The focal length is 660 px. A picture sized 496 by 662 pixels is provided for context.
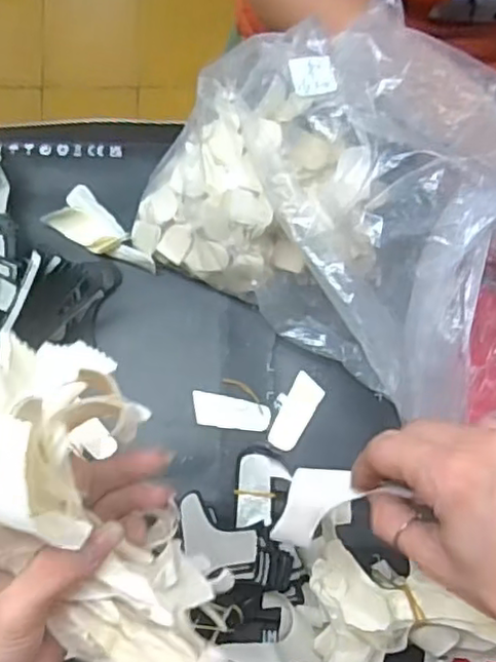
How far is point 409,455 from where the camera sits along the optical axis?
0.928 feet

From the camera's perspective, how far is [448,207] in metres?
0.420

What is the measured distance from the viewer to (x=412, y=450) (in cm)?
28.4

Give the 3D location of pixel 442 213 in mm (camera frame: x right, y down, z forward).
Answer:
(114, -63, 422)

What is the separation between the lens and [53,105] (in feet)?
4.641

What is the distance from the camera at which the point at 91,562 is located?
0.869 ft

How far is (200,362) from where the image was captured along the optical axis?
59.4cm

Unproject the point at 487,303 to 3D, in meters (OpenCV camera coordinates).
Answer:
(0.199, -0.015, 0.585)

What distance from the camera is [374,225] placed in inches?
17.46

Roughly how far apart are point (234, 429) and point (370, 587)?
6.96 inches

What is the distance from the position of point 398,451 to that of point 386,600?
0.262 metres

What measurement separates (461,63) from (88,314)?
13.71 inches

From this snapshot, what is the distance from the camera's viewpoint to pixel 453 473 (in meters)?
0.262

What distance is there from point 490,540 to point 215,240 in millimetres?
367

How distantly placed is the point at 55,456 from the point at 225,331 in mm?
357

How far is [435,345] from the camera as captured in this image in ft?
1.429

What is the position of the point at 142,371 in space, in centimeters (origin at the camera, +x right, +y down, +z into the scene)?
(-9.5, 4.1, 58.9)
